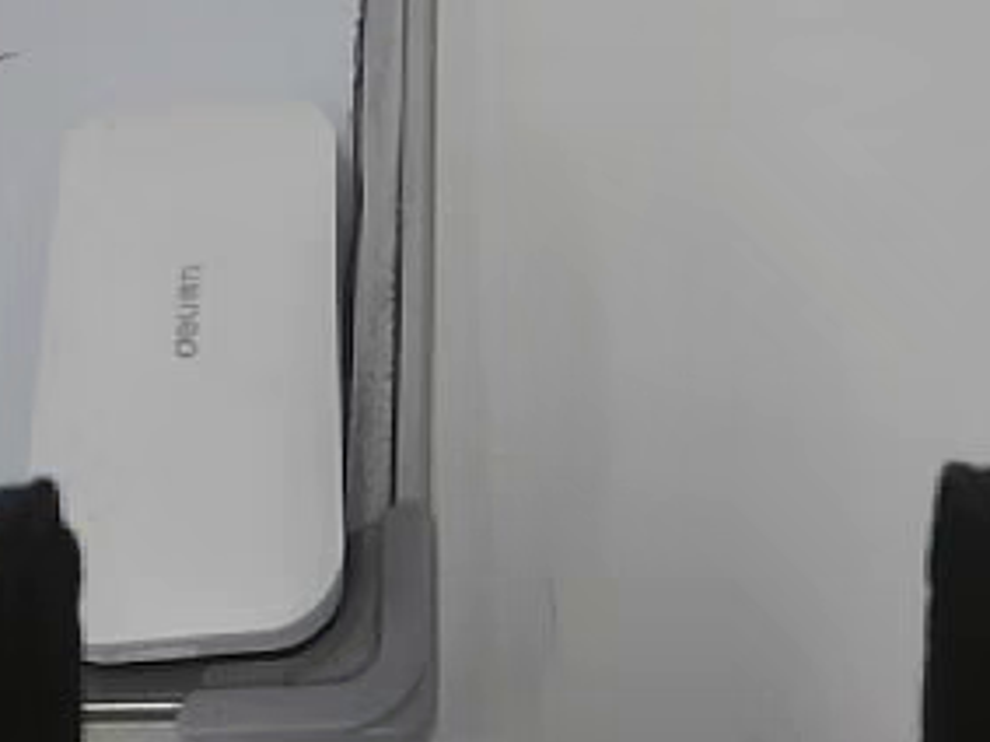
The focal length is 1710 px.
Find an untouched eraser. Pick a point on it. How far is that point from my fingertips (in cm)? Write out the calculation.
Where the fingertips would meet: pixel (498, 593), depth: about 12.1 cm
Untouched eraser: pixel (204, 376), depth: about 35.3 cm
Forward = object depth - fingertip depth = 35.3 - 12.1 = 23.2 cm
Right of the fingertips: about -6.3 cm
Down from the fingertips: about 0.4 cm
Total distance = sqrt(forward^2 + right^2 + down^2) = sqrt(23.2^2 + (-6.3)^2 + 0.4^2) = 24.0 cm
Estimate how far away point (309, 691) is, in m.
0.33
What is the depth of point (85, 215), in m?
0.38
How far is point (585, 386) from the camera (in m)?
0.38
